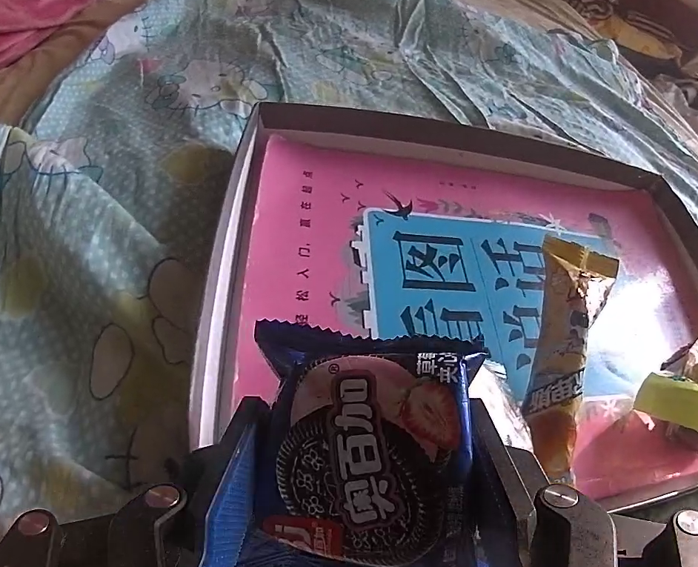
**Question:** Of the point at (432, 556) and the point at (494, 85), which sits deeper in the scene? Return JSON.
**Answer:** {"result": "point at (494, 85)"}

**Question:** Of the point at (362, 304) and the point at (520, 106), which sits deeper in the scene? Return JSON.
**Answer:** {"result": "point at (520, 106)"}

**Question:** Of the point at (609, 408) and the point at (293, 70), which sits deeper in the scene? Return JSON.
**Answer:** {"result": "point at (293, 70)"}

